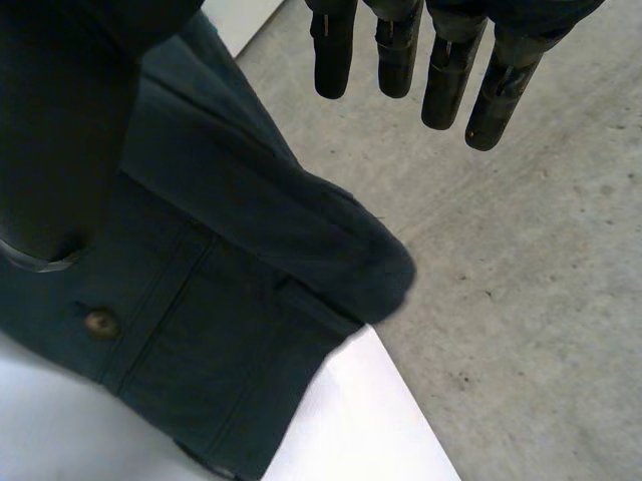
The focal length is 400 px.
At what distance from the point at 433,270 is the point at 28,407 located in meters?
0.491

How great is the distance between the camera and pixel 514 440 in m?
0.485

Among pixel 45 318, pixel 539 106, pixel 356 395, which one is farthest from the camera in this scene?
pixel 539 106

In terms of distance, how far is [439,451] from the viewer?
0.513 m

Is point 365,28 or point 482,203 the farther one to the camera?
point 365,28

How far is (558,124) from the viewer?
1.686 feet

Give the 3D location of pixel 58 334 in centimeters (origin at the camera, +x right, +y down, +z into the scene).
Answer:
(-14.3, 5.4, 21.6)

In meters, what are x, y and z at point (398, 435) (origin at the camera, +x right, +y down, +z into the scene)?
(0.094, 0.230, 0.456)

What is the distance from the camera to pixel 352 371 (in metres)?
0.469

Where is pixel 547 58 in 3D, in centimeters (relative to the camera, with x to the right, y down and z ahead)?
(31.3, -24.4, 53.4)

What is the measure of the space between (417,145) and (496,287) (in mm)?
243

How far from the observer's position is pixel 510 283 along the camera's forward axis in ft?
1.691

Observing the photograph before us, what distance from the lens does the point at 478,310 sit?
1.743 ft

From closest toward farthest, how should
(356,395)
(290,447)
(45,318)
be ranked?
1. (45,318)
2. (290,447)
3. (356,395)

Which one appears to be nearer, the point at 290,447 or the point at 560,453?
the point at 290,447

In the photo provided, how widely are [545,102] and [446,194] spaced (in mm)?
175

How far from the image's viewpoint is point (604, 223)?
47.0cm

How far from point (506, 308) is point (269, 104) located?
58.4 centimetres

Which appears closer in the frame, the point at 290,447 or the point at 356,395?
the point at 290,447

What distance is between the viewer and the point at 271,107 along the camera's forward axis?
0.806 meters

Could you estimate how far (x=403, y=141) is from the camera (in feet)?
2.074

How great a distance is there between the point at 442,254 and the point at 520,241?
102 millimetres

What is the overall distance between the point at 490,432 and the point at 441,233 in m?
0.268
